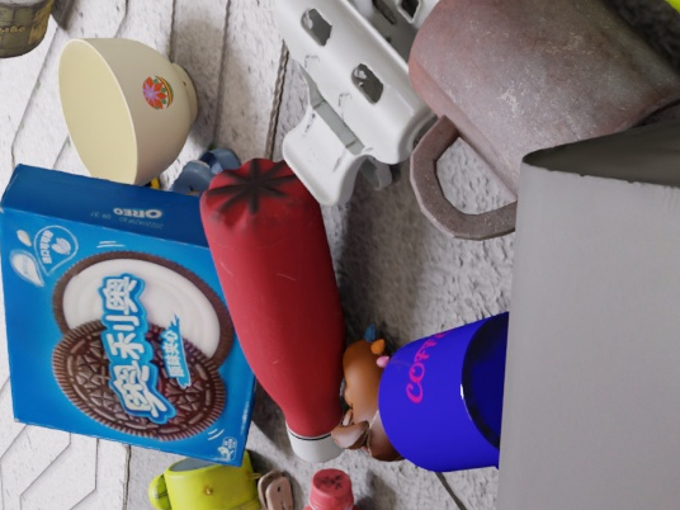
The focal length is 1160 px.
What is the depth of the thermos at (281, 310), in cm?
78.2
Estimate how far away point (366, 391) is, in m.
0.705
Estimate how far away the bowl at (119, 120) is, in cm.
86.5
